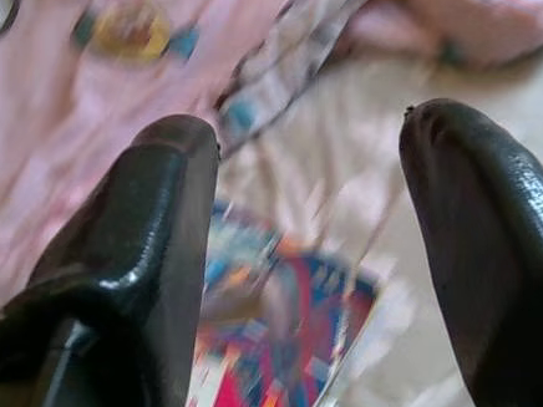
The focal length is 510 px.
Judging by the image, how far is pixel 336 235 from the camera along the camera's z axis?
413 mm

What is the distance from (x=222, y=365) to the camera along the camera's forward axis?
0.348 metres

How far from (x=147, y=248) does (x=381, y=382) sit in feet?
1.033

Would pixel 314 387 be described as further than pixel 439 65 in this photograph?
No

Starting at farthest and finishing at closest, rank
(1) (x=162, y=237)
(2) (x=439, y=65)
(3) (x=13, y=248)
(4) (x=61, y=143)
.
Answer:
(2) (x=439, y=65), (4) (x=61, y=143), (3) (x=13, y=248), (1) (x=162, y=237)

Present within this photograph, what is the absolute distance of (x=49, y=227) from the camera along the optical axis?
1.356 feet

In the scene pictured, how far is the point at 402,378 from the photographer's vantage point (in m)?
0.341

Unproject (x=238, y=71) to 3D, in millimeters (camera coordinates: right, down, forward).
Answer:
(-31, -125, 482)

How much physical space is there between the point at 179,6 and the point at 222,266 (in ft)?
0.944

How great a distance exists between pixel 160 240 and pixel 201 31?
19.01 inches

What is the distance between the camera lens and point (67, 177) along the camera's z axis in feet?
1.436

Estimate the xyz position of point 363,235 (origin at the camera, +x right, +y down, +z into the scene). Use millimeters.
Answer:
(76, 27, 412)

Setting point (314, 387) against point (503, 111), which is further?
point (503, 111)

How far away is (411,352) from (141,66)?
1.177 feet

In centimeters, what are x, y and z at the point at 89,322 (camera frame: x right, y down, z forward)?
(-2.3, 1.5, 6.5)

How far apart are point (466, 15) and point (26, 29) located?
1.452ft

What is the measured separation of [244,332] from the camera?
0.360 m

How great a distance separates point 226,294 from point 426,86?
29.6 cm

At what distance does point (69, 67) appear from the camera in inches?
19.71

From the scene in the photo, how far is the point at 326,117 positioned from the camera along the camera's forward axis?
0.488 meters

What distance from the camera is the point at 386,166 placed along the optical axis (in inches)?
17.75

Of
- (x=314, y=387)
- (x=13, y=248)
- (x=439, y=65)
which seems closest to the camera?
(x=314, y=387)

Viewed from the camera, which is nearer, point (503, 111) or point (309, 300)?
point (309, 300)
